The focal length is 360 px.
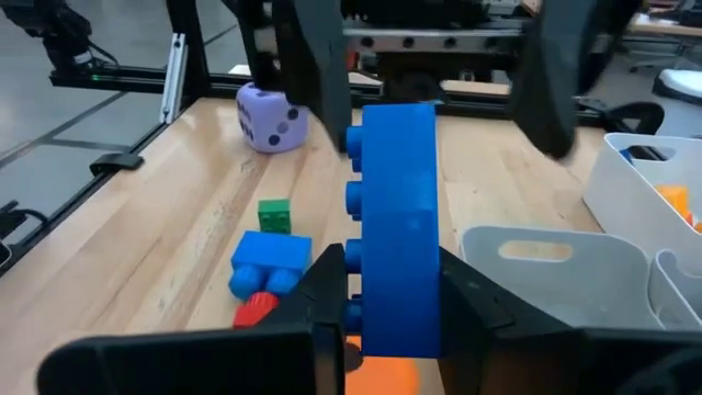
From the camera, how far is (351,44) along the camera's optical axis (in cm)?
16.8

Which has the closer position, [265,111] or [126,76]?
[265,111]

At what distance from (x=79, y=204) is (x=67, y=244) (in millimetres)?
67

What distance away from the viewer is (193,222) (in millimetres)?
378

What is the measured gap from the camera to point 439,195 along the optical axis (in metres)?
0.435

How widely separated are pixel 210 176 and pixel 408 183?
0.409m

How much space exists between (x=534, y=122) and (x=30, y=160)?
98.10 inches

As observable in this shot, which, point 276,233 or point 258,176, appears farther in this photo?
point 258,176

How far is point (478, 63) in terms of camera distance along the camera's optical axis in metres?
0.178

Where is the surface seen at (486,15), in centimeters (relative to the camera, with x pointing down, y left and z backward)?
(-8.8, -6.4, -16.9)

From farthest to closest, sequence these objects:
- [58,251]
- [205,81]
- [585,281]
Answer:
1. [205,81]
2. [58,251]
3. [585,281]

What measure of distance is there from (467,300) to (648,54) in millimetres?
4784

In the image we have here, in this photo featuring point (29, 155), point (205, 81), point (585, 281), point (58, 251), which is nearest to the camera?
point (585, 281)

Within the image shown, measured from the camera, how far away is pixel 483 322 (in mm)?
64

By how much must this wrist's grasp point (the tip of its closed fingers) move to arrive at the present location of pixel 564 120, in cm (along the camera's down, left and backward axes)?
(-4.5, -6.1, -0.9)

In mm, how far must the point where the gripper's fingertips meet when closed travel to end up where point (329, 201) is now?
311

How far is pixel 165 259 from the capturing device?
0.334 metres

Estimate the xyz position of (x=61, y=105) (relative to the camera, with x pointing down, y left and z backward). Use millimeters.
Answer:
(-634, 1979, -2382)

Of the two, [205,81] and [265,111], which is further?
[205,81]

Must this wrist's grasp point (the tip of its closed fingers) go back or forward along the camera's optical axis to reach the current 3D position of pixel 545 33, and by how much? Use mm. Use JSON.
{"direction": "forward", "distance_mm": 27}

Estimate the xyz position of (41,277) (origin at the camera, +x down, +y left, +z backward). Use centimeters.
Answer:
(6.9, 27.7, -31.2)

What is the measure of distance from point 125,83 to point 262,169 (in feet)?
1.281

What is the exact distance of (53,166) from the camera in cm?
184.2

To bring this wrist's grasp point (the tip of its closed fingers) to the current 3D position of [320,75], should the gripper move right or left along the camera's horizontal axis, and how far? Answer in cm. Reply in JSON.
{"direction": "left", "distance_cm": 2.2}

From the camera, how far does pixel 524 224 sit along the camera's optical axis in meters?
0.399

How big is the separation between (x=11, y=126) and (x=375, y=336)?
2965mm

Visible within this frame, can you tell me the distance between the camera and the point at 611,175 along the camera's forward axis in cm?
38.6
